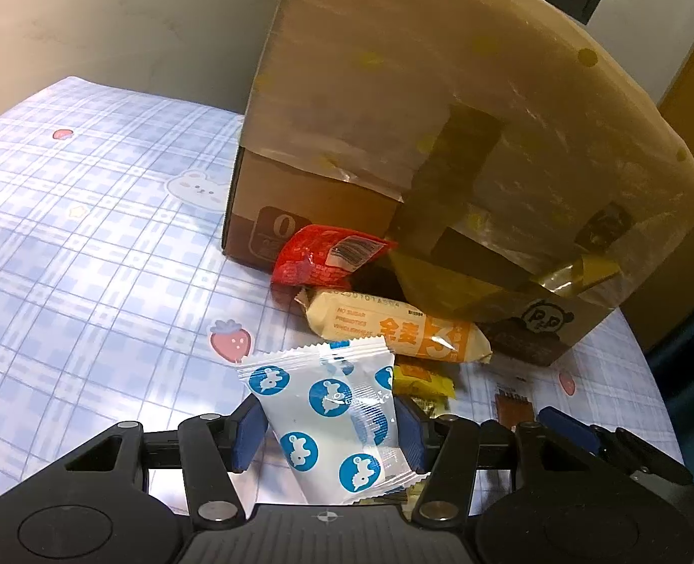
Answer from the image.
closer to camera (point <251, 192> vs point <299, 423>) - point <299, 423>
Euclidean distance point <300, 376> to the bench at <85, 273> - 18 centimetres
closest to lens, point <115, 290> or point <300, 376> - point <300, 376>
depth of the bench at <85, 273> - 21 centimetres
